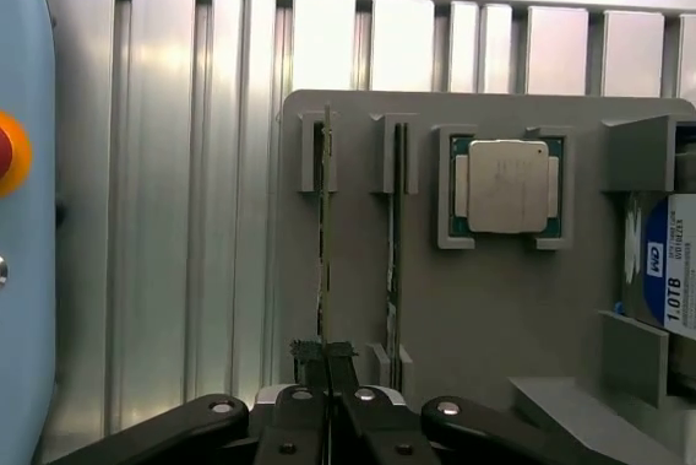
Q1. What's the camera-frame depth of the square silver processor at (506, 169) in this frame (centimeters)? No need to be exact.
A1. The distance from the camera to the square silver processor at (506, 169) is 22 centimeters.

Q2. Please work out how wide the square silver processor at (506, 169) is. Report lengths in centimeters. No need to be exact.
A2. The width across the square silver processor at (506, 169) works out to 4 centimeters.

